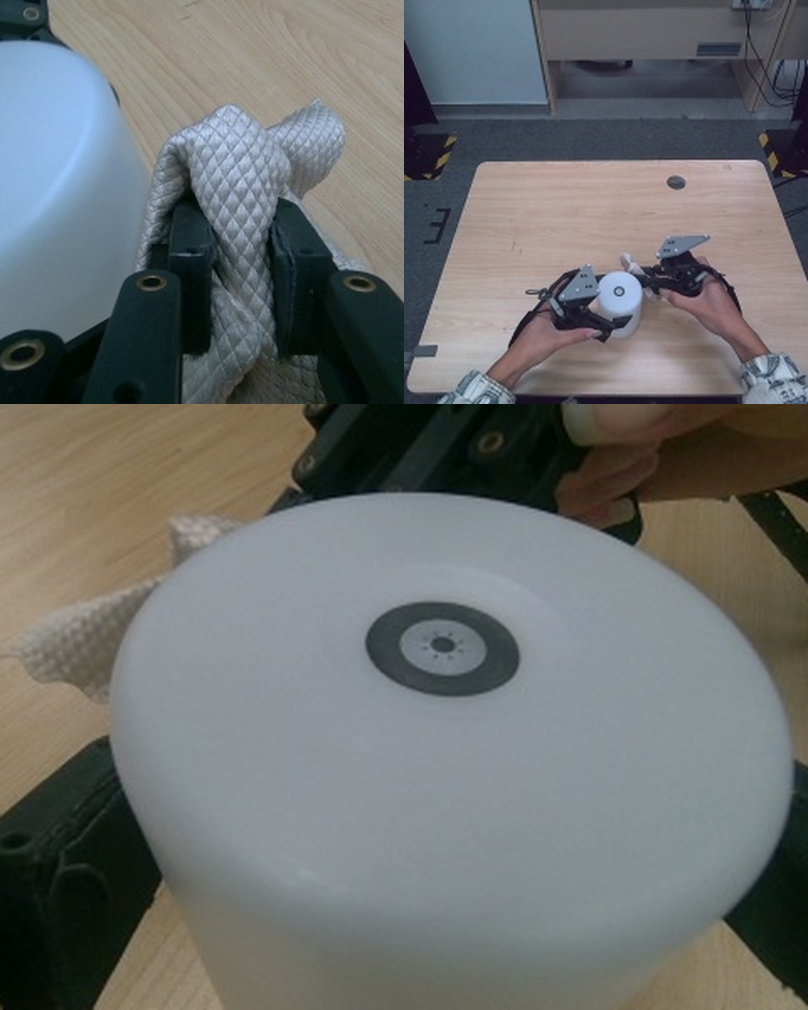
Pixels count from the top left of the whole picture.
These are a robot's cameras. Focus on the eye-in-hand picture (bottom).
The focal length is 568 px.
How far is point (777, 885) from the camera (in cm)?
6.6
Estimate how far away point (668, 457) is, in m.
0.173
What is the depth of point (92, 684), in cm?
13.9
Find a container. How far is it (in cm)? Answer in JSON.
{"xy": [428, 796], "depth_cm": 4.9}
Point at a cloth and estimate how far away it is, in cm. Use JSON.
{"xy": [82, 640], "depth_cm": 13.1}
